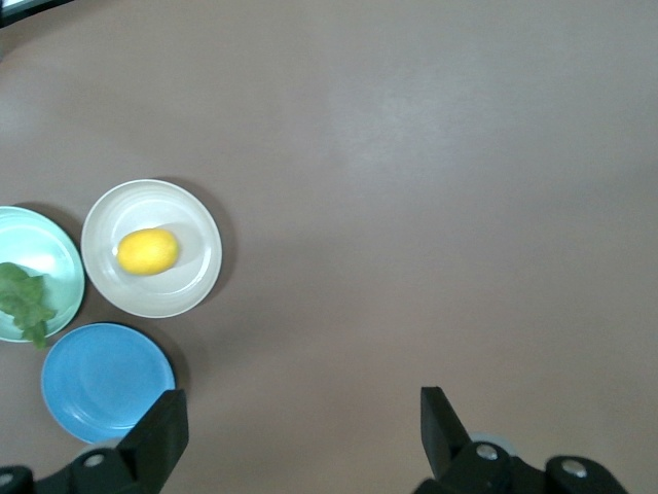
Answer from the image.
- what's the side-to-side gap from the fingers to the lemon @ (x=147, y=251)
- 8.8 inches left.
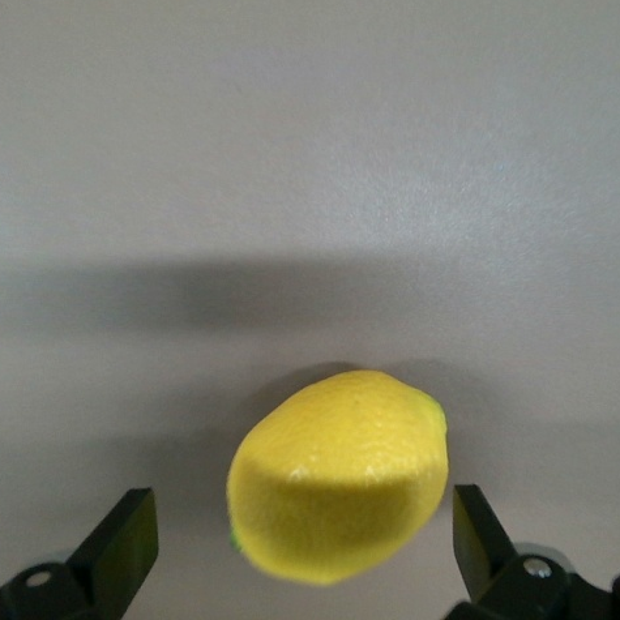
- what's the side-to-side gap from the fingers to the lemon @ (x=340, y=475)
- 0.4 inches right.
